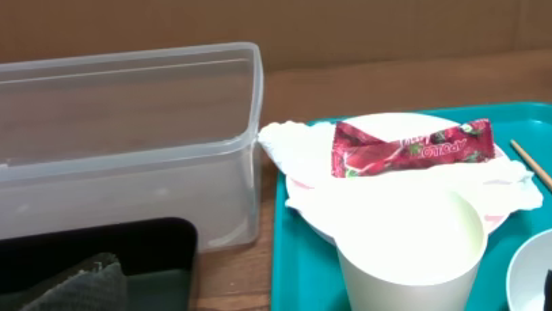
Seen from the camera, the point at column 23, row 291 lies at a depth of 13.1 inches.
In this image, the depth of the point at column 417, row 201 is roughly 9.4 inches.
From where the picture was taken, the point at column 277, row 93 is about 22.0 inches away.
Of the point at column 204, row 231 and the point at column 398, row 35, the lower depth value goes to the point at column 204, row 231.
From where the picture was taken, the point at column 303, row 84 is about 22.5 inches away.
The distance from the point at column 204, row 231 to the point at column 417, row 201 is 6.3 inches.
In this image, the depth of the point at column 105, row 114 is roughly 18.3 inches.
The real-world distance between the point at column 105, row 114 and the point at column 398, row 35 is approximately 14.9 inches.
